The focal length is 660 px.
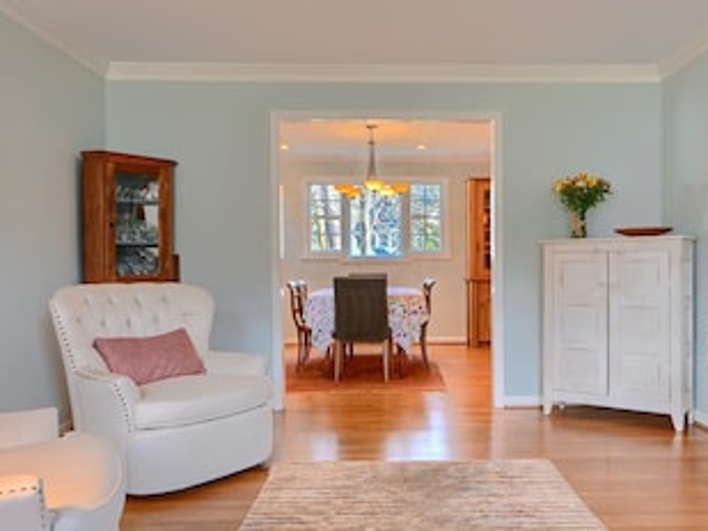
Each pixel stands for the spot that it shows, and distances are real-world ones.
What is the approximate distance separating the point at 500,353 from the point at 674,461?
1480mm

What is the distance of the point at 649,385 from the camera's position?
13.2 ft

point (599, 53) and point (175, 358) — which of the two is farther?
point (599, 53)

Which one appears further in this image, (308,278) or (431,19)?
(308,278)

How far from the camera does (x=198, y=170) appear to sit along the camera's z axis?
15.5 feet

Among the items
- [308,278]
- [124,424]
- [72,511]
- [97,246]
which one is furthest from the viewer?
[308,278]

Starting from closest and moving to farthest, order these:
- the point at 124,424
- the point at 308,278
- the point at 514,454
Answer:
the point at 124,424 → the point at 514,454 → the point at 308,278

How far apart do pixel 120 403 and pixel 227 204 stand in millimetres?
1997

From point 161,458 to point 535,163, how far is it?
10.1 feet

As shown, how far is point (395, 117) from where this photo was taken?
471 cm

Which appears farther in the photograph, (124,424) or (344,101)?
(344,101)

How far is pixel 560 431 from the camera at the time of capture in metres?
4.04

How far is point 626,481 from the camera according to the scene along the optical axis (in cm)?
313

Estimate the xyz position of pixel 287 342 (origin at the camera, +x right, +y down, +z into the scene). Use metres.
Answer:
(-0.79, 0.94, 8.34)

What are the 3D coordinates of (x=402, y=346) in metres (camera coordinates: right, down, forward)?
(0.47, 0.74, 6.15)

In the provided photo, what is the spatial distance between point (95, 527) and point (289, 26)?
9.47 feet

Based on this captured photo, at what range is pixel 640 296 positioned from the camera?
403 centimetres

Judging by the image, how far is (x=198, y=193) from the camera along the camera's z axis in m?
4.74

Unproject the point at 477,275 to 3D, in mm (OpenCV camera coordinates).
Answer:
(1547, 117, 8060)

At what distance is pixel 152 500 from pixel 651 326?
297 centimetres

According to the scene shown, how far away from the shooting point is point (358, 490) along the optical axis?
3.08 metres

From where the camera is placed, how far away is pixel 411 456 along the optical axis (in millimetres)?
3594

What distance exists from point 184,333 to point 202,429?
724mm
